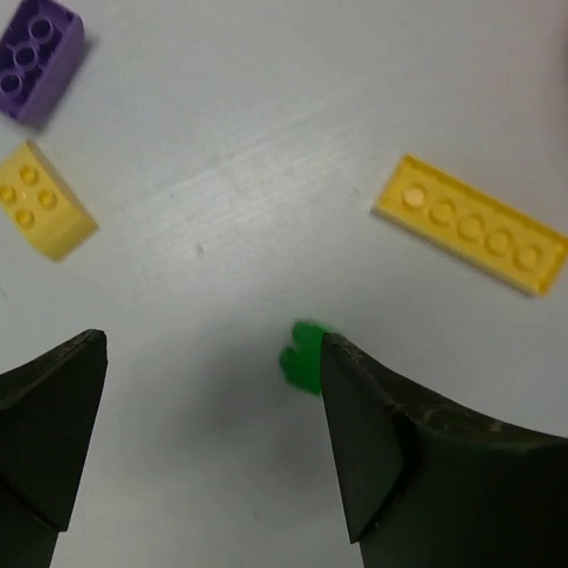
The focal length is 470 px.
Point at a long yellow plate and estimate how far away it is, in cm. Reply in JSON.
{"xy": [473, 239], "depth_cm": 23.2}
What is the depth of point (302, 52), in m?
0.246
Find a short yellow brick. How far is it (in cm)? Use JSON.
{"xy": [39, 215], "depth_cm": 24.5}
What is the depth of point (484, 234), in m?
0.232
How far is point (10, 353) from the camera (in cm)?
27.1
